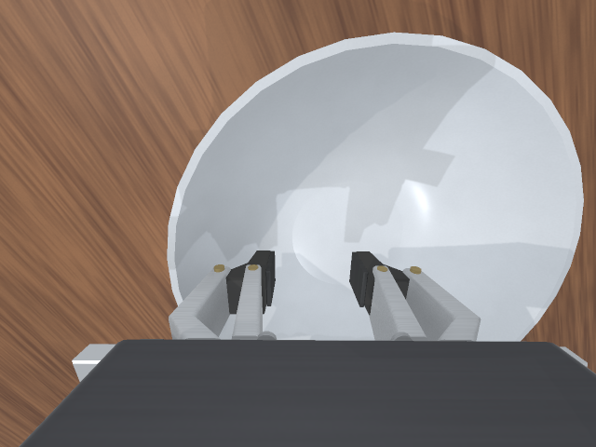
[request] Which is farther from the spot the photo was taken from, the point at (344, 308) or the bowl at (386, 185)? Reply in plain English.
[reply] My answer is the point at (344, 308).
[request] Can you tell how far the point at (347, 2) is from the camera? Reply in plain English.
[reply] Close to 0.109 meters.
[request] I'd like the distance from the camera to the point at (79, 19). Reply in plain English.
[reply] Its depth is about 0.107 meters.
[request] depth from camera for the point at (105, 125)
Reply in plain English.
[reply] It's 0.123 meters away.
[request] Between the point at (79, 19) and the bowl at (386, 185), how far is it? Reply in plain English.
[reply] roughly 0.181 meters
